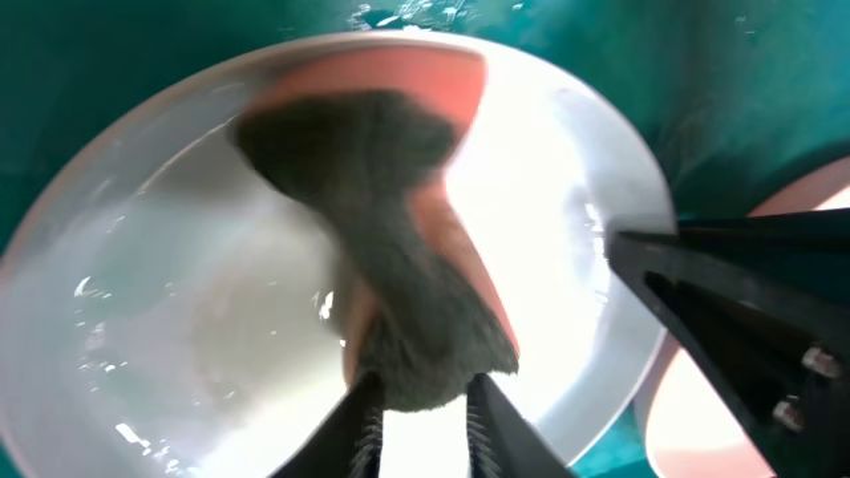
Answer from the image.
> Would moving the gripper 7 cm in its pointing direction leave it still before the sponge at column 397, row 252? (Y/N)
N
